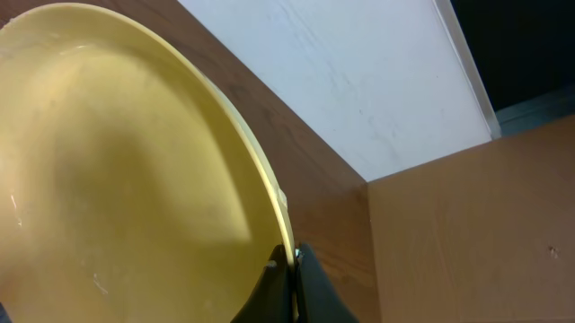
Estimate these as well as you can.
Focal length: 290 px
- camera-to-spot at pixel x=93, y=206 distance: 14 cm
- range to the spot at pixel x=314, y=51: 59 cm
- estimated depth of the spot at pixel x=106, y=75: 12 cm
